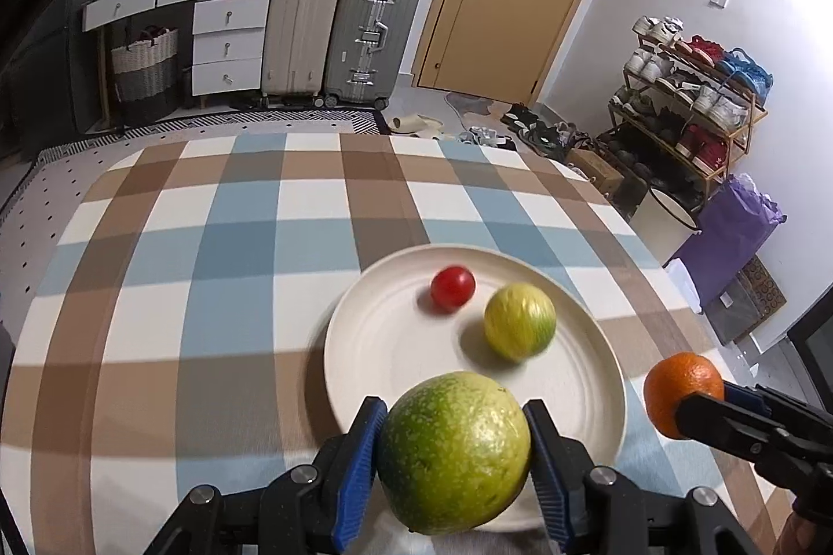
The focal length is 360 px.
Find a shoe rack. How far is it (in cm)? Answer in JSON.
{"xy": [702, 70], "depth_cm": 93.6}
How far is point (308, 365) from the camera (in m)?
0.20
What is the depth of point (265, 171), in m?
0.30
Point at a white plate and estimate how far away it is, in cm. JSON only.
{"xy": [387, 339], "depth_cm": 22.2}
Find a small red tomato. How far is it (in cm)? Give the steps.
Position in the image: (455, 284)
Opposite edges: (435, 304), (469, 270)
Size in pixels = sqrt((469 - 435)^2 + (304 - 270)^2) = 48 px
Actual size ≈ 3.2 cm
Distance = focal length * actual size / size in pixels = 360 * 3.2 / 48 = 24.0 cm
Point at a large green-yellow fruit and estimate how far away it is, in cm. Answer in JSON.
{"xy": [455, 441], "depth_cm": 8.9}
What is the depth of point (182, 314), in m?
0.19
